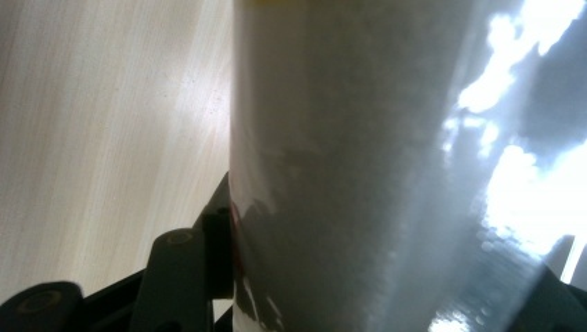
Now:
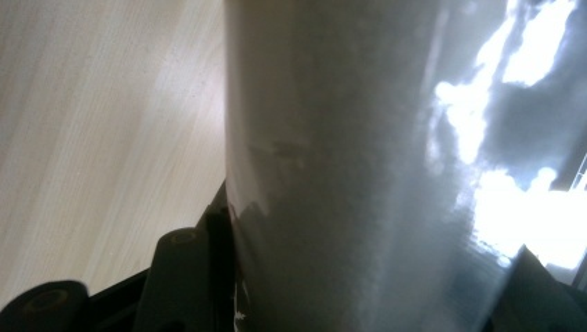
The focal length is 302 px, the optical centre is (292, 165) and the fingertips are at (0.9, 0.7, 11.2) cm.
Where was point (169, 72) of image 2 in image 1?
[187, 93]
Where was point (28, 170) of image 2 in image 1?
[73, 201]
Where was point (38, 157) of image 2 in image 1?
[79, 187]
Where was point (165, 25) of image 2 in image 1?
[179, 50]
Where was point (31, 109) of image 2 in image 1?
[71, 145]
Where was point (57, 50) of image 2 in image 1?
[88, 87]
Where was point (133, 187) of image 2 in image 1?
[164, 206]
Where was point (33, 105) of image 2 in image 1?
[73, 141]
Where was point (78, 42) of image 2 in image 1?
[105, 77]
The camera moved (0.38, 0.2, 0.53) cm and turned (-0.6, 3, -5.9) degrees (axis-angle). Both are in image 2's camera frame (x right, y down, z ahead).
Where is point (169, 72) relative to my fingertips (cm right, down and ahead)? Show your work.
Same point in image 1: (187, 93)
Lens distortion: small
With the camera's turn undone = (187, 93) rotated by (0.6, -3, 5.9) degrees = (177, 77)
Shift in x = 177 − 169 = 8 px, too small to triangulate
Depth ≈ 21.7 cm
Right of the camera = (x − centre x) × depth ÷ focal length = (169 − 292) × 21.7 ÷ 302 = -8.8 cm
Down from the camera = (y − centre y) × depth ÷ focal length = (72 − 165) × 21.7 ÷ 302 = -6.7 cm
From the fingertips = (right, down, depth) − fingertips = (-8.8, -6.7, 21.7) − (0.9, 0.7, 11.2) = (-9.7, -7.4, 10.5) cm
Between the fingers? no
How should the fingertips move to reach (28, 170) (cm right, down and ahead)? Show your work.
Same point in image 1: (73, 201)
Lens distortion: small
With the camera's turn undone = (73, 201) rotated by (0.6, -3, 5.9) degrees = (46, 175)
Shift in x = 46 − 28 = 18 px
Pixels from centre = 46 − 292 = -246 px
Depth = (focal length × move right − pixels from centre × move ahead) ÷ shift = (302 × 0.38 − (-246) × 0.53) ÷ 18 = (114.76 − (-130.38)) ÷ 18 = 245.14 ÷ 18 = 13.6 cm
Right of the camera = (x − centre x) × depth ÷ focal length = (28 − 292) × 13.6 ÷ 302 = -11.9 cm
Down from the camera = (y − centre y) × depth ÷ focal length = (170 − 165) × 13.6 ÷ 302 = 0.2 cm
From the fingertips = (right, down, depth) − fingertips = (-11.9, 0.2, 13.6) − (0.9, 0.7, 11.2) = (-12.8, -0.5, 2.4) cm
Between the fingers? no
